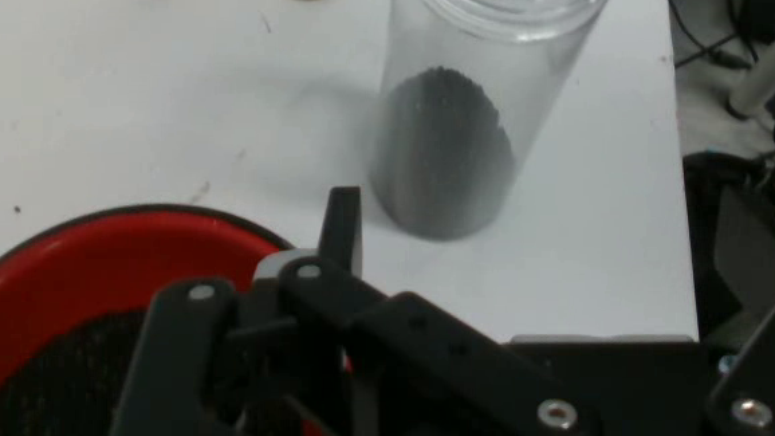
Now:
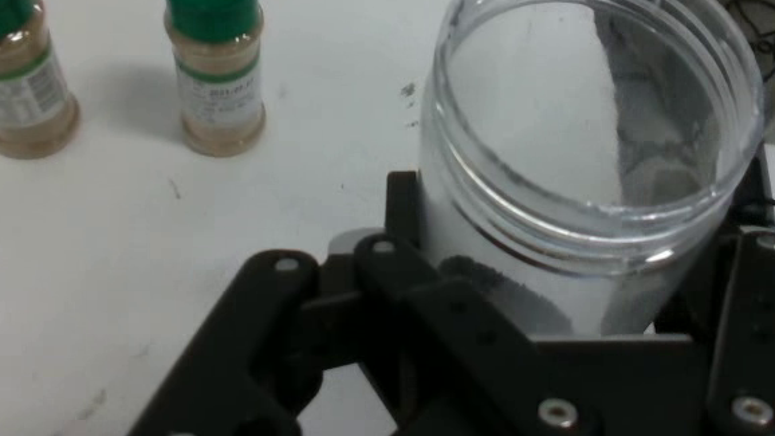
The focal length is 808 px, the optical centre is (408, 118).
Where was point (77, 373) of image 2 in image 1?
[186, 165]
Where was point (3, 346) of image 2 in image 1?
[126, 141]
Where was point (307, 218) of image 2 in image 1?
[378, 55]
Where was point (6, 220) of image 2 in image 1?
[125, 42]
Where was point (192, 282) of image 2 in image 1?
[280, 101]
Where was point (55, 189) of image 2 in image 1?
[165, 19]
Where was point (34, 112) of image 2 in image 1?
out of view
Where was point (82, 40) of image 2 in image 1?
out of view
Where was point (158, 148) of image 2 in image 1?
out of view
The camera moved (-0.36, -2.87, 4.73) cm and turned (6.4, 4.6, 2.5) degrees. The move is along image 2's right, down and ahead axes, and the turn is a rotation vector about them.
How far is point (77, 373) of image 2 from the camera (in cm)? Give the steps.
Same point in image 1: (186, 165)
Lens distortion: small
Corrected for the turn = (186, 165) rotated by (-6.4, -4.6, -2.5) degrees = (115, 271)
Shift in y = 271 − 373 = -102 px
Pixels from centre = 271 − 118 = 153 px
Depth = (focal length × move down − pixels from centre × move ahead) / shift = (808 × (-2.87) − 153 × 4.73) / (-102) = (-2318.96 − 723.69) / (-102) = -3042.65 / (-102) = 29.8 cm
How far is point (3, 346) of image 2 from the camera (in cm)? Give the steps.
Same point in image 1: (126, 141)
Lens distortion: small
Corrected for the turn = (126, 141) rotated by (-6.4, -4.6, -2.5) degrees = (51, 249)
Shift in y = 249 − 346 = -97 px
Pixels from centre = 249 − 118 = 131 px
Depth = (focal length × move down − pixels from centre × move ahead) / shift = (808 × (-2.87) − 131 × 4.73) / (-97) = (-2318.96 − 619.63) / (-97) = -2938.59 / (-97) = 30.3 cm
